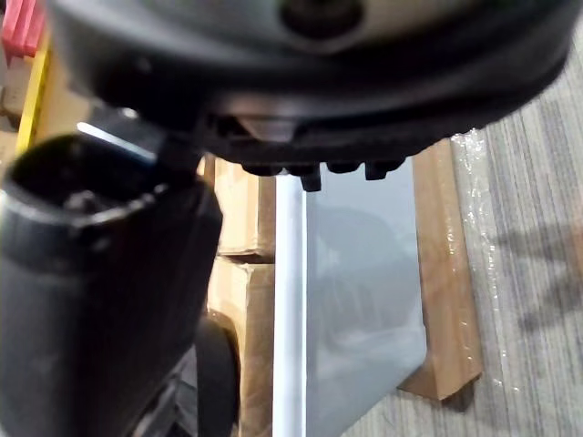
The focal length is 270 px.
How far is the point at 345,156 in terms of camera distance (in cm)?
7.1

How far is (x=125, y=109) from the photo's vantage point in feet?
0.167

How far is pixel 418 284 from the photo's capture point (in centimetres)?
45.7

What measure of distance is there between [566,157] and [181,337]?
0.738m

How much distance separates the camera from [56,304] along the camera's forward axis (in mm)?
40

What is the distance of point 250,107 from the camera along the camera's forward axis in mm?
52

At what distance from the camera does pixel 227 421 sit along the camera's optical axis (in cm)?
25.3

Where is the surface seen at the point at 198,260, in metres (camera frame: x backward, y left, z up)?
(-0.061, 0.022, -0.008)

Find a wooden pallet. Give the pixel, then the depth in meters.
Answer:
[448, 274], 0.537 meters

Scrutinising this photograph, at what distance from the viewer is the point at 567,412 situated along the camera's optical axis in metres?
0.487

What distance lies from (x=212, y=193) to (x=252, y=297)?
0.224m

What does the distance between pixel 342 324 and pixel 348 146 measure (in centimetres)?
25.7

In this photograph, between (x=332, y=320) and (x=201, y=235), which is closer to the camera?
(x=201, y=235)

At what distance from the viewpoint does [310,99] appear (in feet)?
0.168

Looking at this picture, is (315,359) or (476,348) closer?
(315,359)

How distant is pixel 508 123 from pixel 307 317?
0.663 metres

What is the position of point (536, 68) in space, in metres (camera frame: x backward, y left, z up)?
(-0.049, -0.043, 0.028)

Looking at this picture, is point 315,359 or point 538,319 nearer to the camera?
point 315,359
